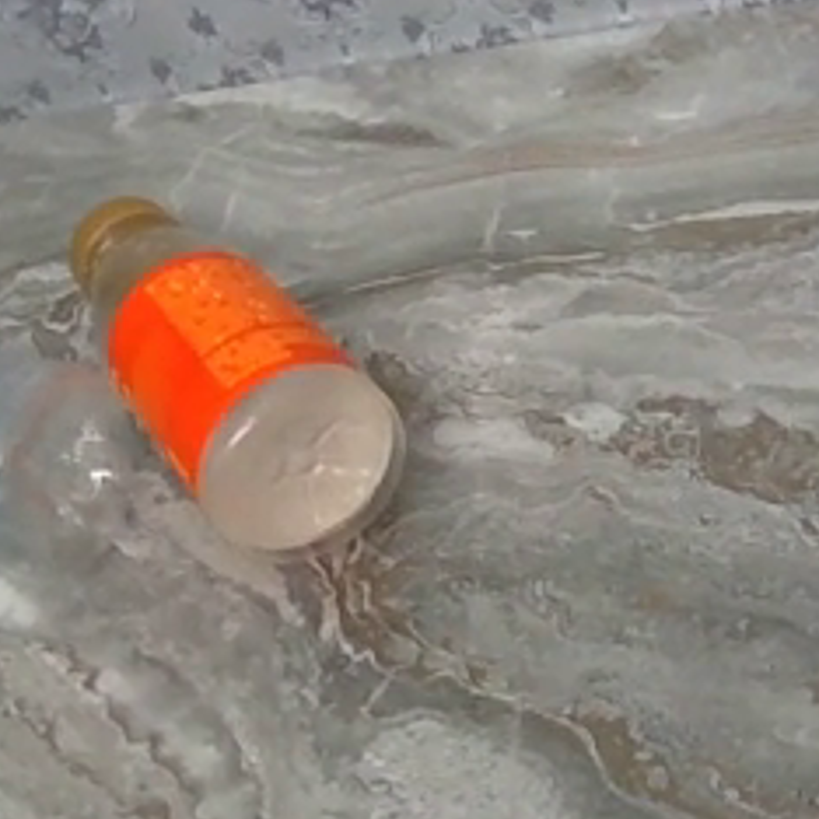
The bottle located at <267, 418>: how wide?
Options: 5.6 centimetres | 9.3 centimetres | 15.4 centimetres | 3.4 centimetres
5.6 centimetres
